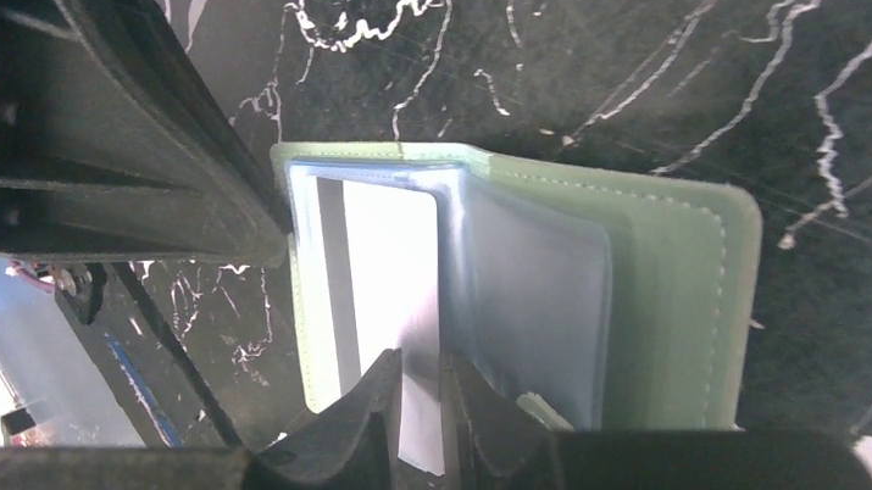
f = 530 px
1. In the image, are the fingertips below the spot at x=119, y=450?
no
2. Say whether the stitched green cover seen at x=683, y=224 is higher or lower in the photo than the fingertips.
higher
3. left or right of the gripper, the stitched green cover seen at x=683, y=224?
right
